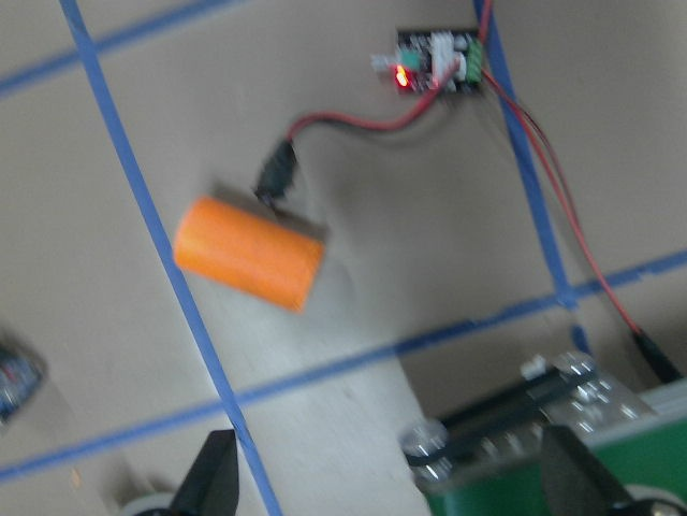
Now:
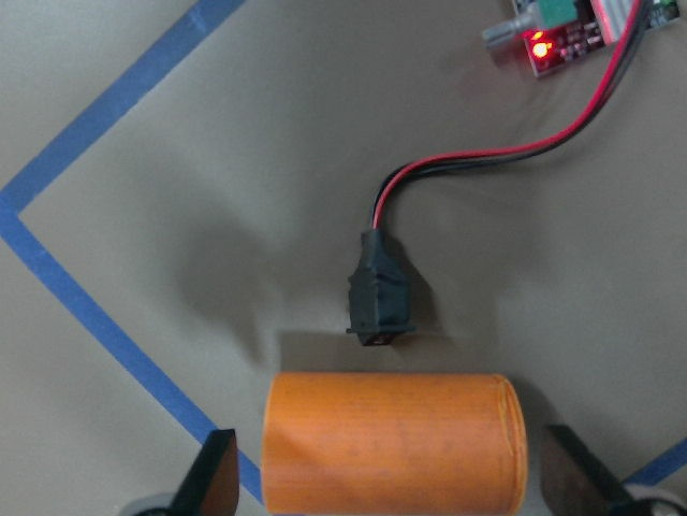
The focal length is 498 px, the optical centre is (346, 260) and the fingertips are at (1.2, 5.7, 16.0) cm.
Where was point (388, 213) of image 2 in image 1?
[297, 135]
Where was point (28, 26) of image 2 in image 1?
out of view
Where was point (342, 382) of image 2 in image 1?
[238, 212]
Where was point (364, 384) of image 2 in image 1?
[249, 218]
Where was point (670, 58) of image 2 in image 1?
[468, 112]
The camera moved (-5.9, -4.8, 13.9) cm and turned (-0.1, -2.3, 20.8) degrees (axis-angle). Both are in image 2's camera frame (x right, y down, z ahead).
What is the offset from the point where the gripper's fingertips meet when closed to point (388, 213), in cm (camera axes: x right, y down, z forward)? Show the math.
Same point in image 1: (297, 135)
Lens distortion: small
Without the rotation = (297, 135) rotated by (0.1, 2.3, -20.8) degrees = (276, 157)
Parallax in x = 276 − 388 = -112 px
Pixels from centre = 276 − 346 = -70 px
Depth = (focal length × move right − pixels from centre × move ahead) / parallax = (498 × (-5.9) − (-70) × 13.9) / (-112) = (-2938.2 − (-973)) / (-112) = -1965.2 / (-112) = 17.5 cm
Right of the camera = (x − centre x) × depth / focal length = (388 − 346) × 17.5 / 498 = 1.5 cm
Down from the camera = (y − centre y) × depth / focal length = (213 − 260) × 17.5 / 498 = -1.7 cm
Offset = (right, down, depth) − fingertips = (1.5, -1.7, 17.5) − (1.2, 5.7, 16.0) = (0.3, -7.4, 1.5) cm
If I closed now, would that point be between the fingertips? no
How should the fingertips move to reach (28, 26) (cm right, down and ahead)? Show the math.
Same point in image 1: out of view, so can't triangulate
Estimated depth ≈ 16.5 cm
Right of the camera = (x − centre x) × depth / focal length = (28 − 346) × 16.5 / 498 = -10.5 cm
Down from the camera = (y − centre y) × depth / focal length = (26 − 260) × 16.5 / 498 = -7.8 cm
Offset = (right, down, depth) − fingertips = (-10.5, -7.8, 16.5) − (1.2, 5.7, 16.0) = (-11.7, -13.5, 0.5) cm
If I closed now, would that point be between the fingertips? no
